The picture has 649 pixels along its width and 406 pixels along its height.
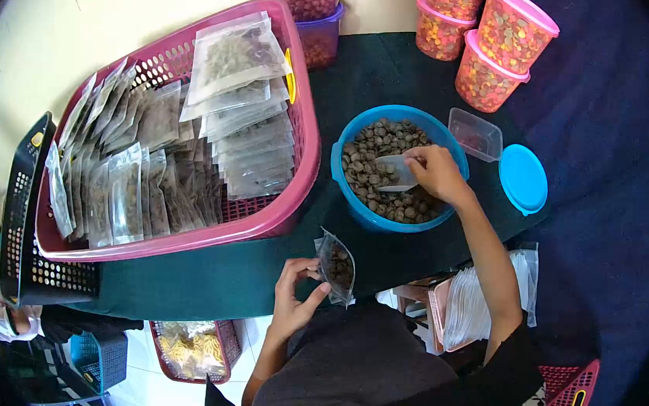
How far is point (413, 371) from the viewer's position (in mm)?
262

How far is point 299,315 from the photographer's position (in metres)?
0.288

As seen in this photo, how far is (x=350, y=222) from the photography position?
1.872 ft

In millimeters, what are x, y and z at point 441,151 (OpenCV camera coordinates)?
(160, -68, 291)

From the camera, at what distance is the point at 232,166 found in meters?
0.389

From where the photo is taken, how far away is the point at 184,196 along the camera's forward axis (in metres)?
0.387

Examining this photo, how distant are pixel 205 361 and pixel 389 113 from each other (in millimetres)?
1173

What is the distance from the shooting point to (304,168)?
196mm

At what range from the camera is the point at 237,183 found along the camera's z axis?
0.441 metres

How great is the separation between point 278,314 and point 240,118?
0.273m

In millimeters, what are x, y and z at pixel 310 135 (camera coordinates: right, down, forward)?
(-13, -59, 203)

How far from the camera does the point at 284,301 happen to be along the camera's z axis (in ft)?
0.966

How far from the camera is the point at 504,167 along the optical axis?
0.487 metres

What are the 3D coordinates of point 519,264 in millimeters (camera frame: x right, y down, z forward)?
(565, 192, 503)

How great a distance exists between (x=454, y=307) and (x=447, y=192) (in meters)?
0.441
